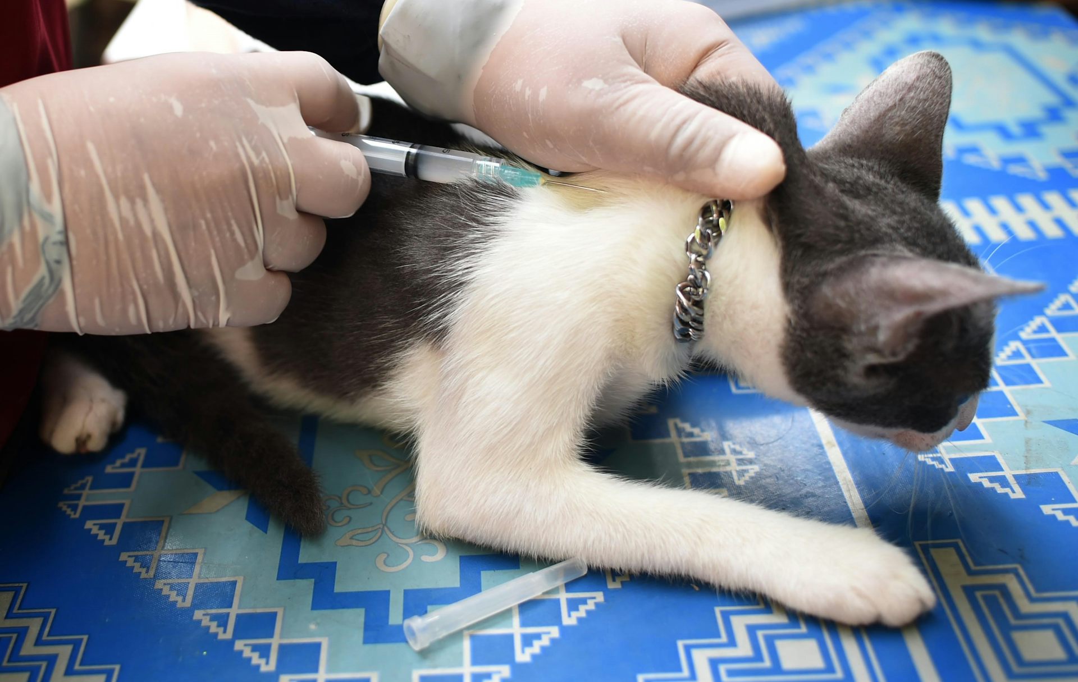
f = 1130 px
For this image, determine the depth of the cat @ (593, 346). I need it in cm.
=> Roughly 29.6 centimeters from the viewpoint.
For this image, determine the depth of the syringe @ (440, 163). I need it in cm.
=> Roughly 31.4 centimeters from the viewpoint.
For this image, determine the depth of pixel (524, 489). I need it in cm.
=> Roughly 29.8 centimeters from the viewpoint.
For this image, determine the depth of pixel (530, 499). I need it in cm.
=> Roughly 29.7 centimeters from the viewpoint.
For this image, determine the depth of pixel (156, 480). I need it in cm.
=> Roughly 33.1 centimeters from the viewpoint.
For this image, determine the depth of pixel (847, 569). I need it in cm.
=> Roughly 27.9 centimeters from the viewpoint.
